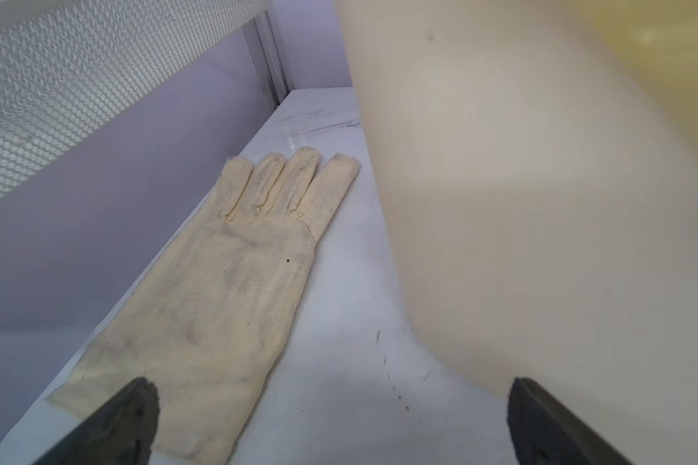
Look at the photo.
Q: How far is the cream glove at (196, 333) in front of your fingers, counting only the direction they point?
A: 103 millimeters.
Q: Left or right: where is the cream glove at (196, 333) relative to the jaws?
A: Left.
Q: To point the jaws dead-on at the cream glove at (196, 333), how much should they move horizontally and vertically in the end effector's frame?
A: 85 millimeters left / 81 millimeters down.
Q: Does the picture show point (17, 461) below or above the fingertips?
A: Below.
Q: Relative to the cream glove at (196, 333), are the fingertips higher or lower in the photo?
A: Lower.
